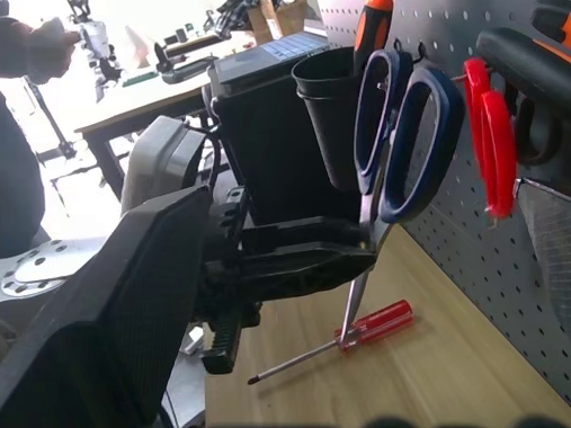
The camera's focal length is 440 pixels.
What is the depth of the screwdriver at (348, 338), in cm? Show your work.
Actual span ≈ 17.6 cm
Edge pixels: (251, 384), (411, 309)
Span in the image = sqrt((411 - 251)^2 + (384 - 309)^2) = 177 px
Depth = focal length * actual span / span in the image = 440 * 17.6 / 177 = 43.8 cm
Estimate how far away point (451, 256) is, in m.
0.459
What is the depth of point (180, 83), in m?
1.351
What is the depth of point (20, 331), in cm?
23.1
